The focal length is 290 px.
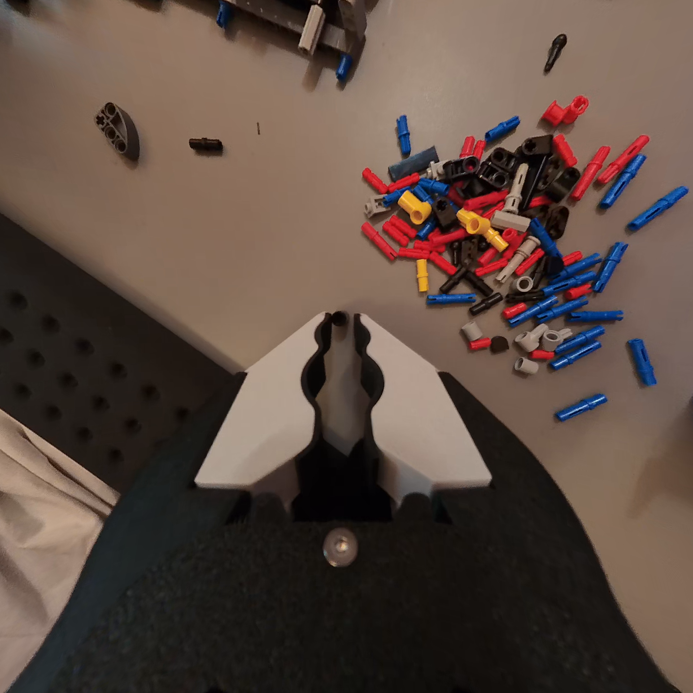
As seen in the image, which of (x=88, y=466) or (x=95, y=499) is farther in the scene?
(x=95, y=499)

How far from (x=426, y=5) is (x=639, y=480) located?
0.261 meters

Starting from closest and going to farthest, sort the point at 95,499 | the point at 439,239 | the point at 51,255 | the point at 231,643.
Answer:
the point at 231,643 < the point at 439,239 < the point at 51,255 < the point at 95,499

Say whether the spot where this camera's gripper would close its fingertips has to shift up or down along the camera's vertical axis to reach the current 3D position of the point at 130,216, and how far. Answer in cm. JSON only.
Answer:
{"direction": "up", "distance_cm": 5.9}

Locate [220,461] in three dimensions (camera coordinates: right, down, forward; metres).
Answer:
(-0.029, 0.027, 0.068)

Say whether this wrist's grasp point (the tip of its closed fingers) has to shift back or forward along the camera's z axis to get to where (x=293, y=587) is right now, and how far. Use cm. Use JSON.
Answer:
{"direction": "back", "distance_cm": 10.7}

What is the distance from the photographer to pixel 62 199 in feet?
0.551

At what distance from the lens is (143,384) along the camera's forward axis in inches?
6.20

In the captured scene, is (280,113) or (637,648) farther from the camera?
(280,113)

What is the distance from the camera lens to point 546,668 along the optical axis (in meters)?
0.038

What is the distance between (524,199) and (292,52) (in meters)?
0.135

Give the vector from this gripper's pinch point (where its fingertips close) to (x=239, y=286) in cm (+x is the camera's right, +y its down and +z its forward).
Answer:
(-6.0, -1.9, 1.3)

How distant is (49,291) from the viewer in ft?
0.514

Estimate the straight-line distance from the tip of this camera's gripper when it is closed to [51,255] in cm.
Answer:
17.0

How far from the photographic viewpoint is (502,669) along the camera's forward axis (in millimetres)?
38

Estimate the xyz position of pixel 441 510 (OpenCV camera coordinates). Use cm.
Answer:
(2.0, 3.4, 6.1)

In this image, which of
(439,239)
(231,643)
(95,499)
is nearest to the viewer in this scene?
(231,643)

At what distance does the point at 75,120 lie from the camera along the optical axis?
0.161 meters

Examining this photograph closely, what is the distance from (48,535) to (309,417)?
24.8 cm

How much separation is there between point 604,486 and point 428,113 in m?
0.216

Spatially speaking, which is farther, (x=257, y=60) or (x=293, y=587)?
(x=257, y=60)

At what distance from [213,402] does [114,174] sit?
16.5 centimetres

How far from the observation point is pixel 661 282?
0.142 m

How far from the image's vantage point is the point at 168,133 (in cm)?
15.6

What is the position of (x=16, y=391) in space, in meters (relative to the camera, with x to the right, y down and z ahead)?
(-0.188, 0.026, 0.166)

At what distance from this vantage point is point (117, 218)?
0.546 ft

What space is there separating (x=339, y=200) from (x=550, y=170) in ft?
0.336
